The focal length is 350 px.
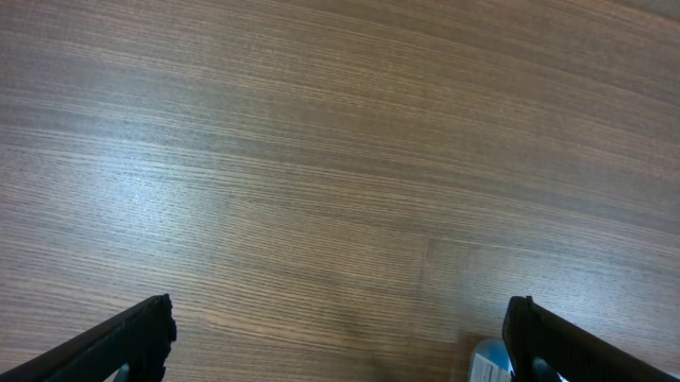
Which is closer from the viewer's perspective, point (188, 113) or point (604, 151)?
point (188, 113)

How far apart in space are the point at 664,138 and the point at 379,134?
0.965ft

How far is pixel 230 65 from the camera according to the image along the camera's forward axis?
28.3 centimetres

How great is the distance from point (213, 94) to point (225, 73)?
21 millimetres

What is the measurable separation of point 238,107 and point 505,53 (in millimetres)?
252

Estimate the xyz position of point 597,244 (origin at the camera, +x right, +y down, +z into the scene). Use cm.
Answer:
(23.5, 4.8, 31.2)

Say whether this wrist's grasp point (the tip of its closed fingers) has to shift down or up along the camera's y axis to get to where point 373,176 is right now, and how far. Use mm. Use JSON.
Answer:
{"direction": "up", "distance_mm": 46}

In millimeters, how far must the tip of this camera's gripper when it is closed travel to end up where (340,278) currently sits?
180

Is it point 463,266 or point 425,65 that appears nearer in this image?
point 463,266

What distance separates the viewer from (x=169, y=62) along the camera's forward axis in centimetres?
27.6

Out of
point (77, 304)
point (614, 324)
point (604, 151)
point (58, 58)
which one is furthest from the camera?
point (604, 151)

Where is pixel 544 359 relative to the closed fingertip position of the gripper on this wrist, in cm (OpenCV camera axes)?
(4.7, 0.4, -1.8)

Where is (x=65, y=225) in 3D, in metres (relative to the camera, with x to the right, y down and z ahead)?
(-0.200, 0.024, 0.247)

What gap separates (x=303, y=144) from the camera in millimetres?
283

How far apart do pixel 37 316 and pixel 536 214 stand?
39.6cm

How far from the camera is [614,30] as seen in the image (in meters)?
0.350

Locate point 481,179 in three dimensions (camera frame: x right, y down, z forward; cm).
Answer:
(12.4, -1.1, 30.3)

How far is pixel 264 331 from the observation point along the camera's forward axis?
25.8 centimetres

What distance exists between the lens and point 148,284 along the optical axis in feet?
0.820

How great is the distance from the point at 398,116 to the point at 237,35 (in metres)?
0.153

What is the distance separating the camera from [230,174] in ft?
0.888

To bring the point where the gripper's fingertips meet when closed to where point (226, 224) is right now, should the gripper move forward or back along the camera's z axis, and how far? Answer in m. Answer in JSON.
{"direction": "forward", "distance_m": 0.170}

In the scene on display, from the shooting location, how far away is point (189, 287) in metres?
0.254

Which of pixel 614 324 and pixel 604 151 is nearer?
pixel 614 324

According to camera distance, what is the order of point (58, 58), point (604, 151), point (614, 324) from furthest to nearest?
point (604, 151) > point (614, 324) > point (58, 58)

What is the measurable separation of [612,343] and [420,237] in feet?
0.653

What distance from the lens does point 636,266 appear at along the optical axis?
31.6cm
